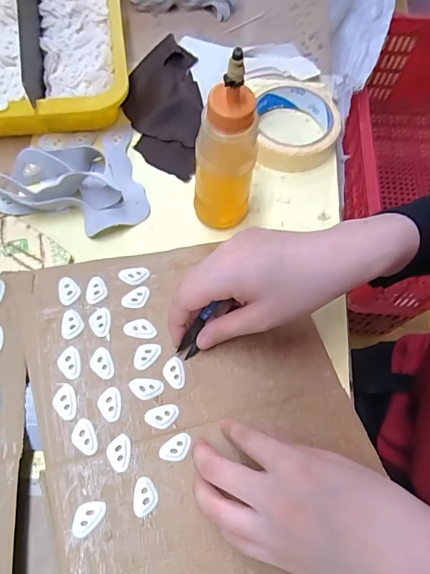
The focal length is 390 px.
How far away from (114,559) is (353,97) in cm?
84.1

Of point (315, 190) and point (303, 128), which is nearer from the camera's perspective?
point (315, 190)

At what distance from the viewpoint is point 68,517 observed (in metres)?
0.22

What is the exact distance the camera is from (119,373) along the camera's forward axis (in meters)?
0.29

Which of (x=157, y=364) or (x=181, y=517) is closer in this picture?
(x=181, y=517)

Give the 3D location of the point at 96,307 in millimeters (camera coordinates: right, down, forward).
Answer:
(-98, 23, 315)

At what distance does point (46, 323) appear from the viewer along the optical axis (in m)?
0.30

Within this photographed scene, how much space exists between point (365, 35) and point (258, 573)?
84.9cm

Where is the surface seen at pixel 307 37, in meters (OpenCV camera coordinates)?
(0.105, -0.272, 0.541)

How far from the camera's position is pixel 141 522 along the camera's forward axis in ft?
0.75

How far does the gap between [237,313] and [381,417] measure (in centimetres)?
25.6

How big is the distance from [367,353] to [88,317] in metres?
0.38

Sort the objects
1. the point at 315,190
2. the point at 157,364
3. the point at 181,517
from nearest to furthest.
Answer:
1. the point at 181,517
2. the point at 157,364
3. the point at 315,190

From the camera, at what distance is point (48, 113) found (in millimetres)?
399

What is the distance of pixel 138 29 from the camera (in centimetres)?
55.3

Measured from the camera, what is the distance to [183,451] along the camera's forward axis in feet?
0.86

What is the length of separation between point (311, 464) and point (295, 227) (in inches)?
9.95

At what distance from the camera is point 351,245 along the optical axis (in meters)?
0.27

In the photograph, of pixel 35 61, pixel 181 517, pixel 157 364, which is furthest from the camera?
pixel 35 61

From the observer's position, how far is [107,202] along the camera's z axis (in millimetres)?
377

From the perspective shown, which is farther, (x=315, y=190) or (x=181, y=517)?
(x=315, y=190)

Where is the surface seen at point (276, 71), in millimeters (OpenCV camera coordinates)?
(65, -224, 507)

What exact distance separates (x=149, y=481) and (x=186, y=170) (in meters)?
0.30
